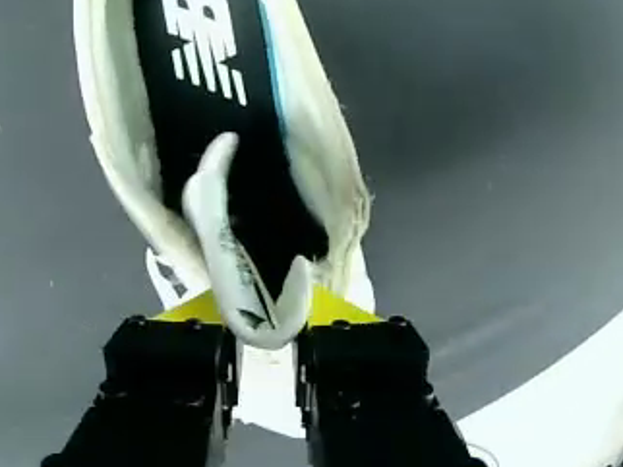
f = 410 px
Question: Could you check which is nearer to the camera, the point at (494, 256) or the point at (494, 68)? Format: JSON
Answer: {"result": "point at (494, 68)"}

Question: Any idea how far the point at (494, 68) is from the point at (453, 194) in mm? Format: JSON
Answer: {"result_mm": 82}

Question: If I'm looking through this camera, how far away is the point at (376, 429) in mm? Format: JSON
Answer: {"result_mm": 70}

